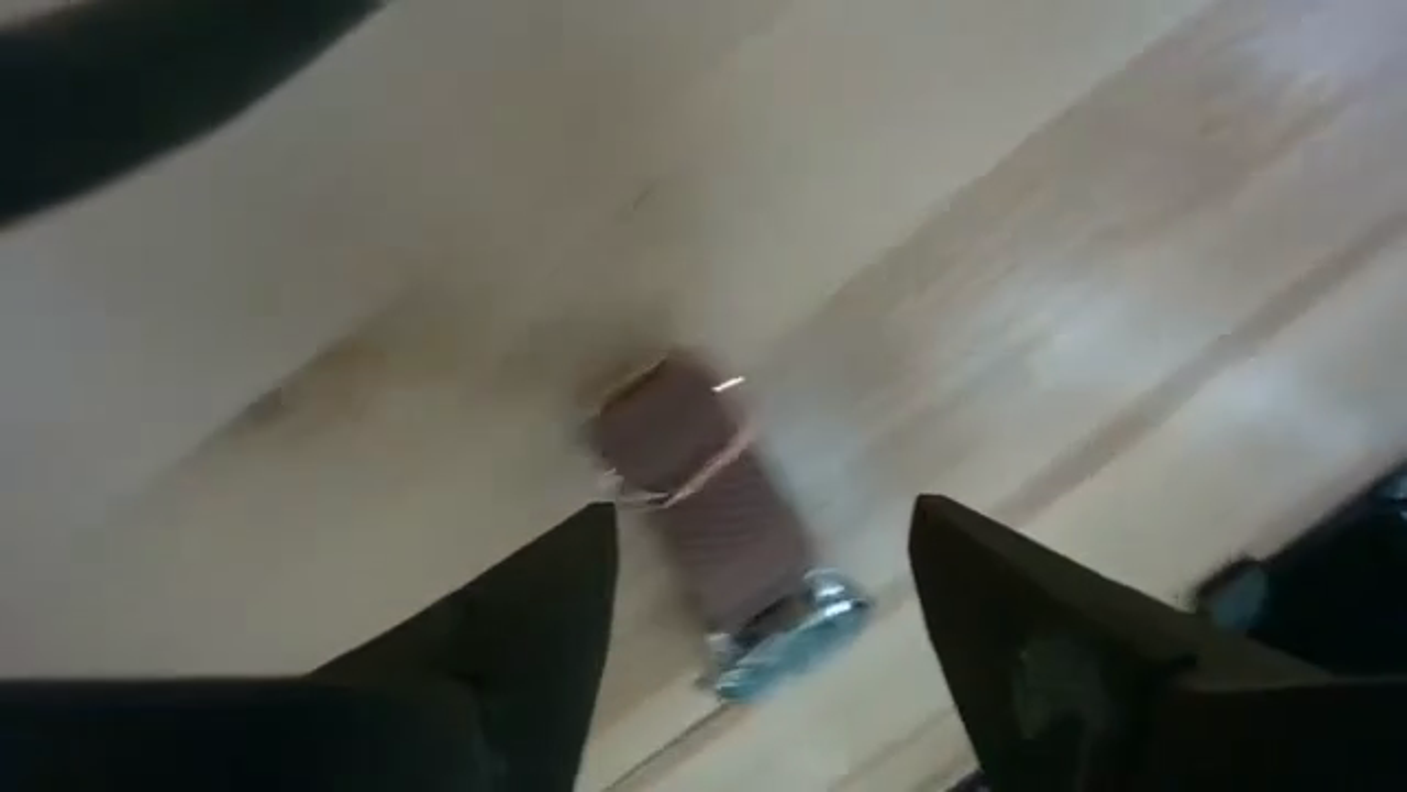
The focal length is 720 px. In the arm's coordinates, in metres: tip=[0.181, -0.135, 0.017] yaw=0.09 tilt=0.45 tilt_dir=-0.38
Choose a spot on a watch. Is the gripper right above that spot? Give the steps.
Watch: at (708, 524)
Where the gripper would land: (736, 478)
Offset right in the image: about -0.006 m
Offset up in the image: about -0.009 m
Image right, in the arm's axes = (cos(yaw), sin(yaw)) = (cos(0.09), sin(0.09)) = (0.996, 0.090)
Image up, in the arm's axes = (-sin(yaw), cos(yaw)) = (-0.090, 0.996)
Move = offset right * image right + offset up * image up = -0.006 * (0.996, 0.090) + (-0.009) * (-0.090, 0.996) = (-0.005, -0.010) m
Target = tip + move = (0.181, -0.135) + (-0.005, -0.010) = (0.176, -0.145) m
Length of the move = sqrt((-0.005)^2 + (-0.010)^2) = 0.011 m
Lined up (within 0.02 m)? 0.011 < 0.02, so yes
